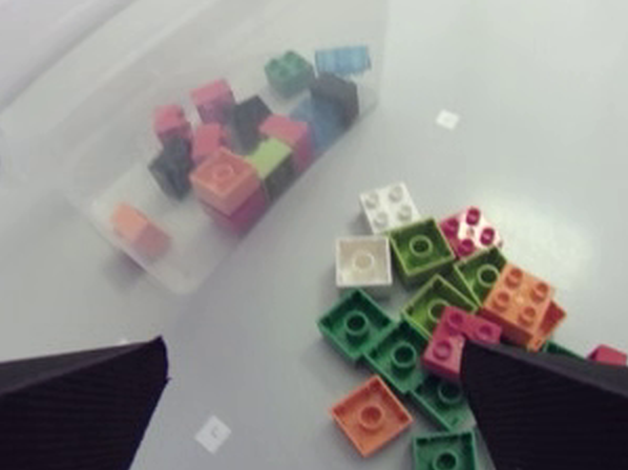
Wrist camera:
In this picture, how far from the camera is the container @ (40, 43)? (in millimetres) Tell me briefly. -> Approximately 268 millimeters.
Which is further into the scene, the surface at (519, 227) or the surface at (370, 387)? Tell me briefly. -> The surface at (519, 227) is farther.
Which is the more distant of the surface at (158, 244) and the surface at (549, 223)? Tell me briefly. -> I'd go with the surface at (549, 223).
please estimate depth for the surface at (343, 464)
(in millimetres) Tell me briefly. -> It's 238 millimeters away.
